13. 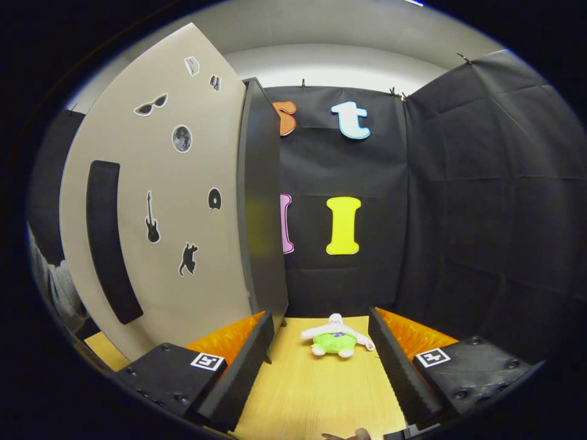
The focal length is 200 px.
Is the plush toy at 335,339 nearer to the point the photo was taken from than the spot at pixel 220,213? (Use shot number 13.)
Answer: No.
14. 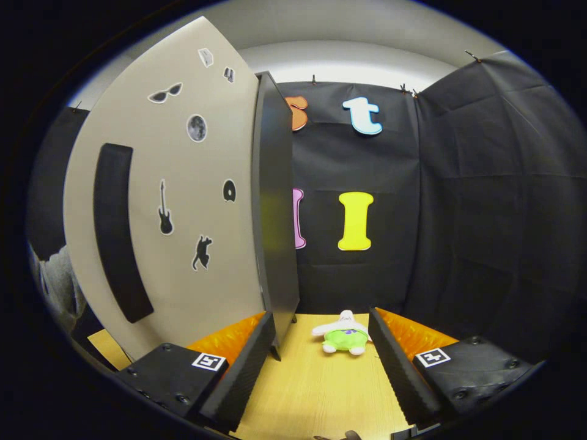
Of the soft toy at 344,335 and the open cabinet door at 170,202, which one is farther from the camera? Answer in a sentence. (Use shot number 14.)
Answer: Seen from the camera, of the open cabinet door at 170,202 and the soft toy at 344,335 the further one is the soft toy.
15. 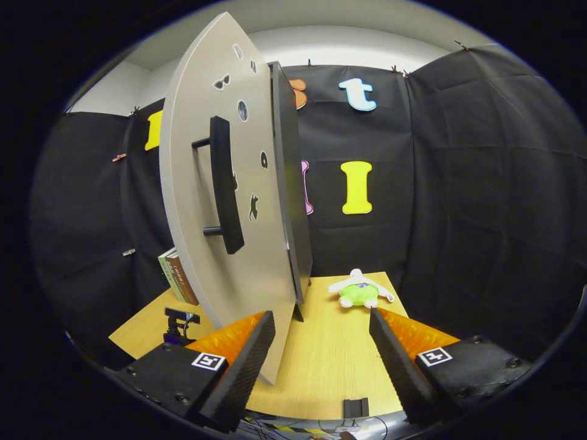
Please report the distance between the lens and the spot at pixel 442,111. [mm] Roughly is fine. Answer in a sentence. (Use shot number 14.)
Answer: The spot at pixel 442,111 appears at a camera distance of 260 mm.
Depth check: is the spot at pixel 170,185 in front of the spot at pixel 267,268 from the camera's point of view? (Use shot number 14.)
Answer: Yes.
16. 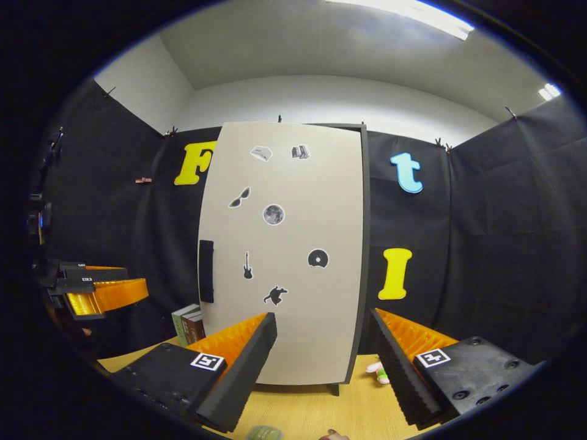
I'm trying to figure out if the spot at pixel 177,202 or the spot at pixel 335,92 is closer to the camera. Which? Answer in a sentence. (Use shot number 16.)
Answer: Out of the spot at pixel 177,202 and the spot at pixel 335,92, closest to the camera is the spot at pixel 177,202.
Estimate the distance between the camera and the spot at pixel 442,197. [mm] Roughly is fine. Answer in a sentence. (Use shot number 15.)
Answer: The scene depth at the spot at pixel 442,197 is 325 mm.
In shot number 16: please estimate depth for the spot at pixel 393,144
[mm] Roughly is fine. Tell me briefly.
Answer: The spot at pixel 393,144 sits 841 mm from the camera.
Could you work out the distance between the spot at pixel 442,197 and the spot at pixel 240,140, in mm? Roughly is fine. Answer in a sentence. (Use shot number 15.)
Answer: The distance from the spot at pixel 442,197 to the spot at pixel 240,140 is 405 mm.
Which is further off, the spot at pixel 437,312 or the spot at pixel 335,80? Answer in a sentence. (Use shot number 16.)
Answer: Seen from the camera, of the spot at pixel 437,312 and the spot at pixel 335,80 the further one is the spot at pixel 335,80.
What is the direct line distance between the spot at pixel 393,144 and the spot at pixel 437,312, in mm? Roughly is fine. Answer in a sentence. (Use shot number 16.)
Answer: The actual distance between the spot at pixel 393,144 and the spot at pixel 437,312 is close to 997 mm.
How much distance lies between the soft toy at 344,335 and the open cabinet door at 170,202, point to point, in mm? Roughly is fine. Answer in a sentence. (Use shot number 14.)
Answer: Going straight from the soft toy at 344,335 to the open cabinet door at 170,202 covers 268 mm.
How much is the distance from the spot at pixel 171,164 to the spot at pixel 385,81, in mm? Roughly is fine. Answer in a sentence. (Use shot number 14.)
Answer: The distance from the spot at pixel 171,164 to the spot at pixel 385,81 is 548 mm.
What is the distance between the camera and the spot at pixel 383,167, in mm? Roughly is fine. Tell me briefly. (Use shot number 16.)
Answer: The spot at pixel 383,167 sits 816 mm from the camera.
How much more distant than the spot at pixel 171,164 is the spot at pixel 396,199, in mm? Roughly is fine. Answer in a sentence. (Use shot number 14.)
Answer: With the spot at pixel 171,164 set to zero depth, the spot at pixel 396,199 sits at 284 mm.
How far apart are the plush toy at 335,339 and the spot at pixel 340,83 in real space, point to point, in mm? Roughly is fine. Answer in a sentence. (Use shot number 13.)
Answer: Taking depth into account, the plush toy at 335,339 and the spot at pixel 340,83 are 609 mm apart.
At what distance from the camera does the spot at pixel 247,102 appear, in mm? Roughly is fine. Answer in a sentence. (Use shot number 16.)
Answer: From the look of it, the spot at pixel 247,102 is 1058 mm from the camera.
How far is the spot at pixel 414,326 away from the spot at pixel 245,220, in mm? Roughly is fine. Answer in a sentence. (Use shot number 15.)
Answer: The distance from the spot at pixel 414,326 to the spot at pixel 245,220 is 127 mm.
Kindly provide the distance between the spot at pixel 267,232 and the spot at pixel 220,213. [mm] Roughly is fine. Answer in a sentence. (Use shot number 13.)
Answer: The distance separating the spot at pixel 267,232 and the spot at pixel 220,213 is roughly 100 mm.
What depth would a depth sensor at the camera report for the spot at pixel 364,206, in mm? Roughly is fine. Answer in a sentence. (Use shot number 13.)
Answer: The spot at pixel 364,206 is at a depth of 383 mm.
